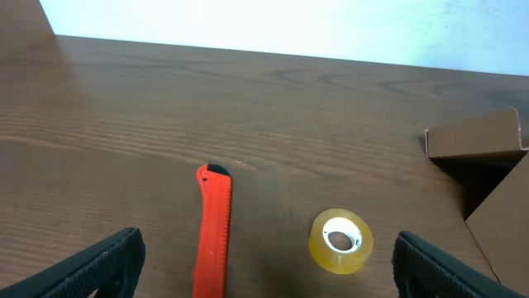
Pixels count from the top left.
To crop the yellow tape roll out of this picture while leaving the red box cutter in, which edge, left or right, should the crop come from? Right.
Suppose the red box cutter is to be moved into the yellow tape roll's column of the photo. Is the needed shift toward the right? Yes.
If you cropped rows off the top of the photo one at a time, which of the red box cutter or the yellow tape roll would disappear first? The red box cutter.
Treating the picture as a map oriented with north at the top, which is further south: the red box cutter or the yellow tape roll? The yellow tape roll.
